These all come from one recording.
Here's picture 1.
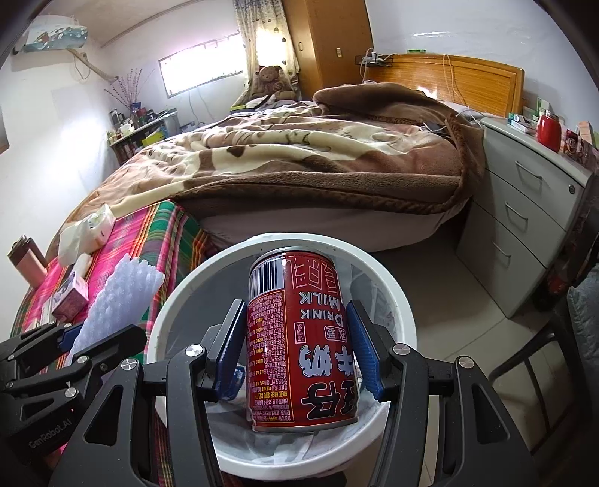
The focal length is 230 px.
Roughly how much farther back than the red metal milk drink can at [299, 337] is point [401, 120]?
Roughly 24.6in.
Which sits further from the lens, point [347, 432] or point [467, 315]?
Point [467, 315].
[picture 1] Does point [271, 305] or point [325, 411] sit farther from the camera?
Point [271, 305].
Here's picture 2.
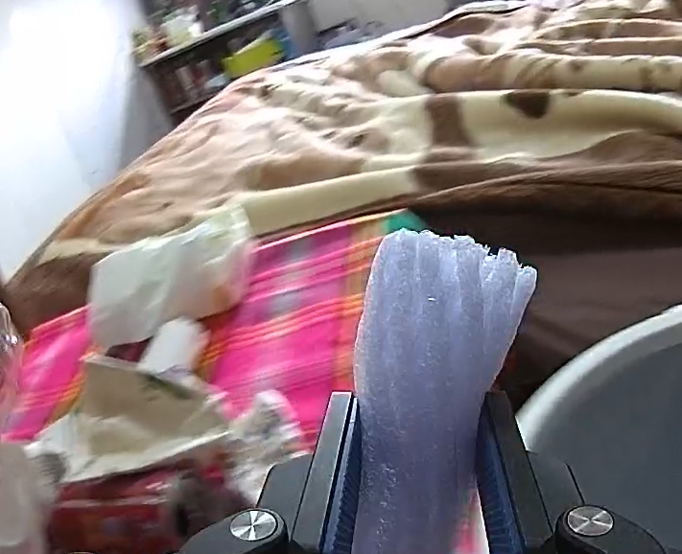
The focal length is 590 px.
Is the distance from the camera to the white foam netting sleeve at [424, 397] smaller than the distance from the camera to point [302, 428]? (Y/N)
Y.
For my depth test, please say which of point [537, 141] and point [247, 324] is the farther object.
Point [537, 141].
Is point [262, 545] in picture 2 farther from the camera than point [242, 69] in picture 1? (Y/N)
N.
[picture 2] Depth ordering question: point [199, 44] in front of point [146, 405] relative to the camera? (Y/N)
N.
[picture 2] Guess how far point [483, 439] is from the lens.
Roughly 4.0in.
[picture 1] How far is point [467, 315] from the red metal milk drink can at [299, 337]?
Roughly 32.1in.
